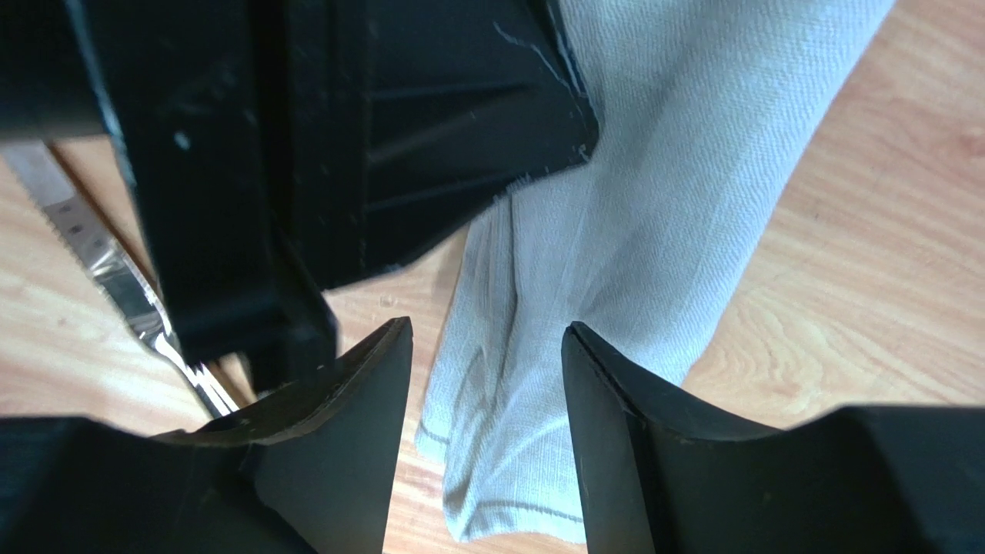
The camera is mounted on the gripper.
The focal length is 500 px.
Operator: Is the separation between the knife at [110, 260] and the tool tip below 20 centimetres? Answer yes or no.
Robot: yes
